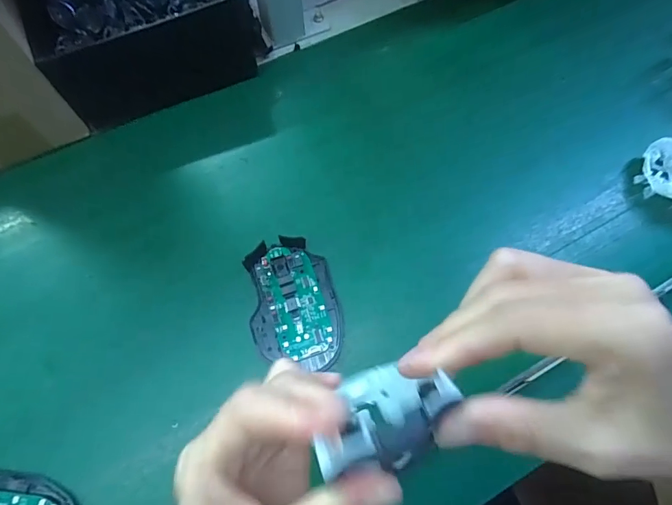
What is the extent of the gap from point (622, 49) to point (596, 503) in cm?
55.8

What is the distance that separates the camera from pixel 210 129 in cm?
44.7

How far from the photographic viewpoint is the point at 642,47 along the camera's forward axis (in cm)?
44.9

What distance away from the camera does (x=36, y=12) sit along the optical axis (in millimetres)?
375

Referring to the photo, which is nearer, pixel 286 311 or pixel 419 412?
pixel 419 412

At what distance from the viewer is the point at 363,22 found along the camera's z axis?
461 mm

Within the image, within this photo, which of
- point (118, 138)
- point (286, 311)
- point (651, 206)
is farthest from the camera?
point (118, 138)

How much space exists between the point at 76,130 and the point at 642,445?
0.48 m

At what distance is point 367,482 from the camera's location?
138 millimetres

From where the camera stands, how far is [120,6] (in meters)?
0.41

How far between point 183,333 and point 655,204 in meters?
0.49

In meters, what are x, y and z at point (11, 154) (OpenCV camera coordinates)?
(-0.303, -0.092, 0.375)

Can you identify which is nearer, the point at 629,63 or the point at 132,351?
the point at 132,351

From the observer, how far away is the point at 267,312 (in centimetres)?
33.8

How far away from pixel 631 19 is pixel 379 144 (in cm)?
32.0

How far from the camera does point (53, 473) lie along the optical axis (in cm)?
32.5

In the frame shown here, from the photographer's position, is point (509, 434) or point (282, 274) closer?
point (509, 434)

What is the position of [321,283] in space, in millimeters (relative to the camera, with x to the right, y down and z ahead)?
(-13, 26, 350)

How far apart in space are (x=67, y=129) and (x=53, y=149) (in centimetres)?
2.6

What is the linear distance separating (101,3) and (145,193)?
0.19 meters

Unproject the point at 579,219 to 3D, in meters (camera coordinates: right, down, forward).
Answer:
(0.226, -0.030, 0.374)

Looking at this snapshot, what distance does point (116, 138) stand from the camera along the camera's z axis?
420 millimetres

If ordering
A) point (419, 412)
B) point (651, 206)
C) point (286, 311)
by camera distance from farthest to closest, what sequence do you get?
point (651, 206) → point (286, 311) → point (419, 412)
